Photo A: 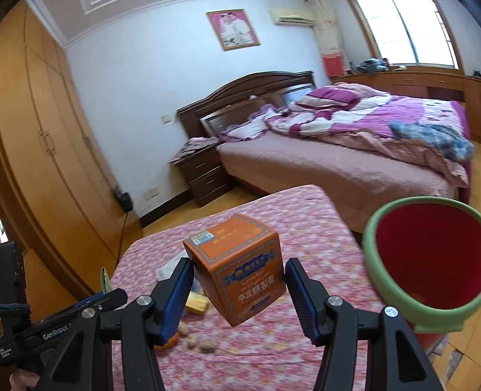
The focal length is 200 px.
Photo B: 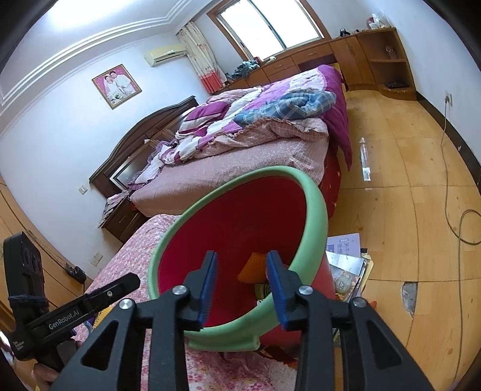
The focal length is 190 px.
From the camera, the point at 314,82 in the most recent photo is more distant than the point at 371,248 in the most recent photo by 0.28 m.
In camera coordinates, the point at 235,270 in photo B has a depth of 0.37 m.
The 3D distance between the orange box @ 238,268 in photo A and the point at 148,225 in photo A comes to 2.30 m.
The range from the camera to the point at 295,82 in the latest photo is 1.20 m.
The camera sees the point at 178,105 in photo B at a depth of 2.47 m.
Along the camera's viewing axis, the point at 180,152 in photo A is 2.02 m out.
